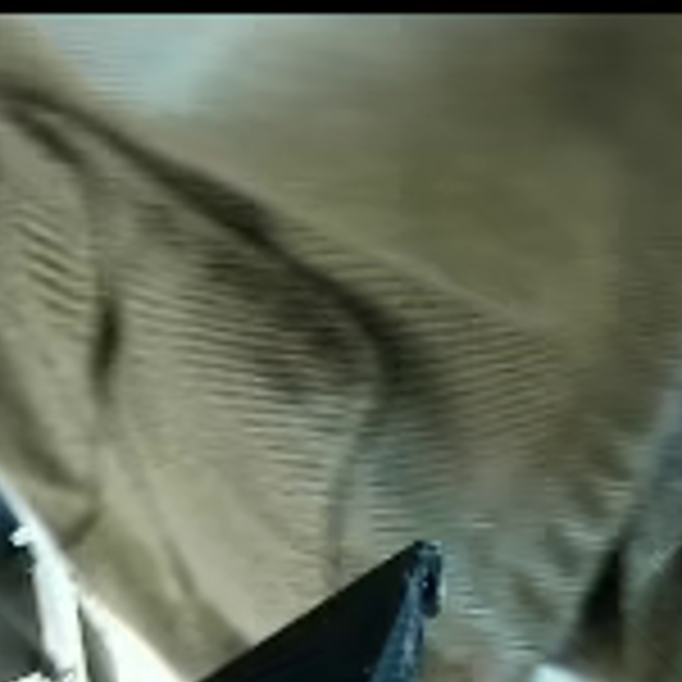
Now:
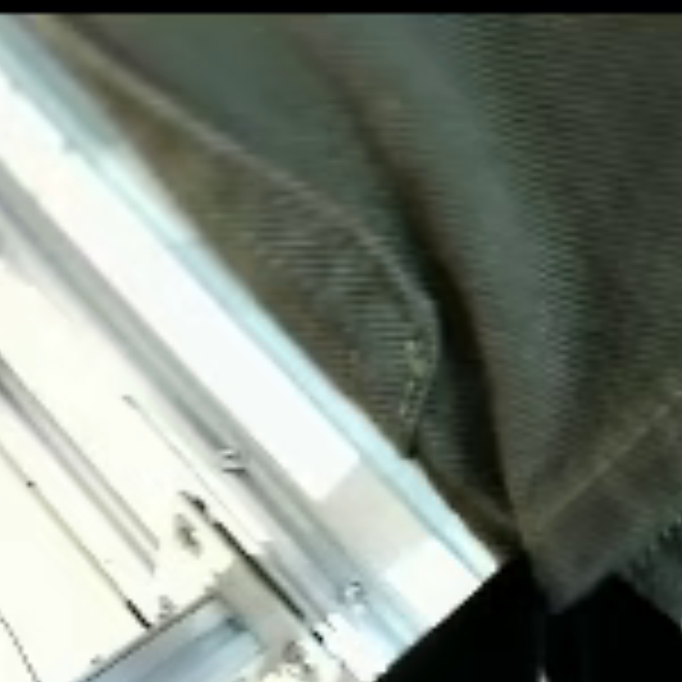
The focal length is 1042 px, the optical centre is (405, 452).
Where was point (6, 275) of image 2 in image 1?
[115, 649]
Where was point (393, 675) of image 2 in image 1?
on the gripper
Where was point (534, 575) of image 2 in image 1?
on the gripper
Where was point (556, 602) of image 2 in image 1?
on the gripper
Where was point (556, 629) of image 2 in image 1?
on the gripper
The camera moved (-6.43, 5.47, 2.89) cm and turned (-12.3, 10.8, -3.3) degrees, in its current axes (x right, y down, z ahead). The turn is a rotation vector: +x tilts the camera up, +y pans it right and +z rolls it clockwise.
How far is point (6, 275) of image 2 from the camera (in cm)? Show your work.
In image 1: (115, 649)
Lens distortion: small
With the camera's turn undone = (115, 649) rotated by (12.3, -10.8, 3.3) degrees = (-110, 405)
Shift in y = 405 - 275 = 130 px
Pixels from centre = 405 - 452 = -47 px
Depth = (focal length * move down - pixels from centre * move ahead) / shift = (1042 * 5.47 - (-47) * 2.89) / 130 = (5699.74 - (-135.83)) / 130 = 5835.57 / 130 = 44.9 cm
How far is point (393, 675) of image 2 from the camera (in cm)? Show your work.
In image 1: it moves with the camera, so can't triangulate
Depth by eye ~ 11.6 cm
